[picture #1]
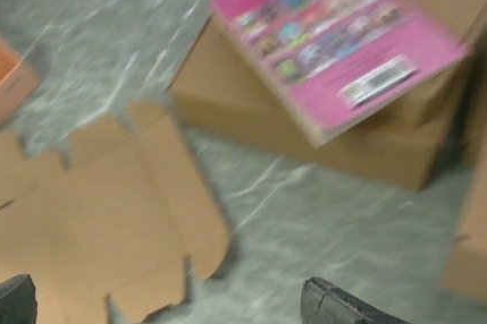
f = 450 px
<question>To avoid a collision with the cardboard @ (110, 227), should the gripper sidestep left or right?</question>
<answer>right</answer>
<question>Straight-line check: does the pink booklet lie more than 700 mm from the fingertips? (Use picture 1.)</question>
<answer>No.</answer>
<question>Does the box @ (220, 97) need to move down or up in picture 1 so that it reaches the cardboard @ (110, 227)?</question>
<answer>down</answer>
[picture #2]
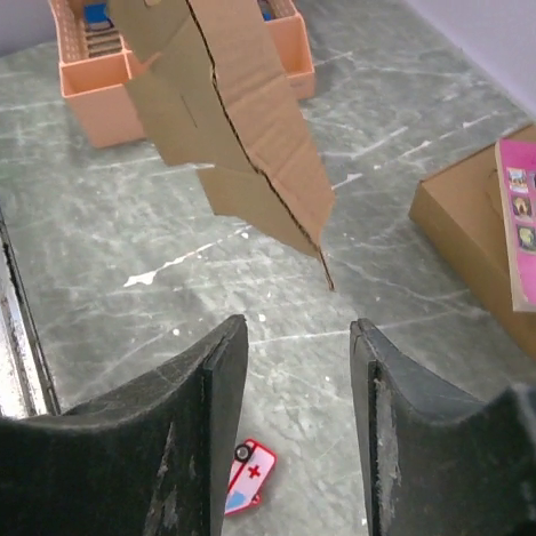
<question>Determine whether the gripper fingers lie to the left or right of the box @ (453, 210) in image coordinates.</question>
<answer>left</answer>
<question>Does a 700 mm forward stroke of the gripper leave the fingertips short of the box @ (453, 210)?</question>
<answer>No.</answer>
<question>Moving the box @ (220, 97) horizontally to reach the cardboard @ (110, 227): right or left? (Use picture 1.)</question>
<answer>left</answer>
